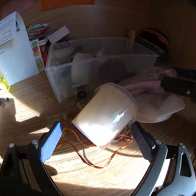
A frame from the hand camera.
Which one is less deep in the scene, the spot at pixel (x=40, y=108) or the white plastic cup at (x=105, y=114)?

the white plastic cup at (x=105, y=114)

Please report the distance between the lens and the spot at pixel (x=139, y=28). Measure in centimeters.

35.2 centimeters

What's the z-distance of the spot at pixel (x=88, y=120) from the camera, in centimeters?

9.4 centimeters

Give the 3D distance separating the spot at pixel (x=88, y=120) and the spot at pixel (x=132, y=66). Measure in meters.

0.150 meters

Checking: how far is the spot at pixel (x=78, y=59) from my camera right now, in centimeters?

15.4 centimeters

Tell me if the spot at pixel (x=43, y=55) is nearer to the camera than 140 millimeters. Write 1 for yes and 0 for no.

0

